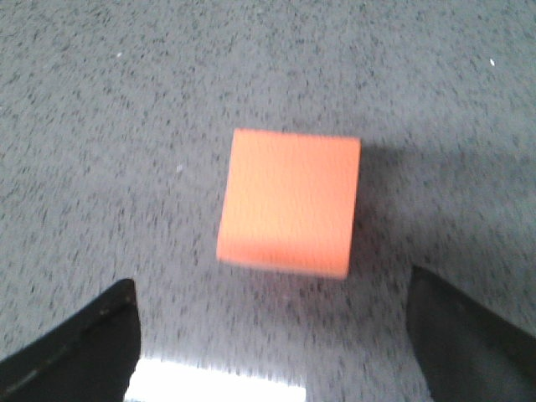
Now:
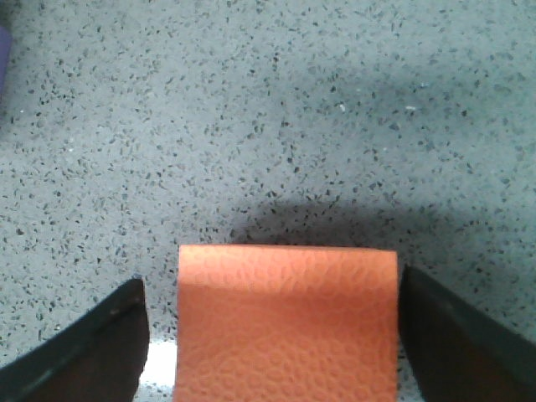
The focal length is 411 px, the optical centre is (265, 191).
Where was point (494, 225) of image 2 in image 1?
[134, 138]
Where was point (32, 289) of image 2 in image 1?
out of view
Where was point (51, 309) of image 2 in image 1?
out of view
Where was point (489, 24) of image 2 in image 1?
[157, 24]
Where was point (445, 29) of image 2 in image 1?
[132, 26]
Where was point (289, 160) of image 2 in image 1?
[29, 97]
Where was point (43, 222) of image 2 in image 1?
out of view
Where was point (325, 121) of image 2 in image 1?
[55, 75]
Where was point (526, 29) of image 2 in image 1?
[176, 28]
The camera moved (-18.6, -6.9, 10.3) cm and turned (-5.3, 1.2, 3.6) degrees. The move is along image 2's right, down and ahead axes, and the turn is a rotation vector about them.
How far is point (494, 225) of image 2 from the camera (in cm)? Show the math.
Match in image 1: (134, 138)
Lens distortion: small
Without the rotation = (134, 138) rotated by (5.3, -1.2, -3.6) degrees = (118, 107)
Disparity in x = 118 − 494 = -376 px
Pixels from centre = 118 − 265 = -147 px
Depth = (focal length × move right − pixels from centre × move ahead) ÷ disparity = (411 × (-18.6) − (-147) × 10.3) ÷ (-376) = (-7644.6 − (-1514.1)) ÷ (-376) = -6130.5 ÷ (-376) = 16.3 cm
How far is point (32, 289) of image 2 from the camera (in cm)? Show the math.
Match in image 1: out of view, so can't triangulate
Depth by eye ≈ 18.3 cm
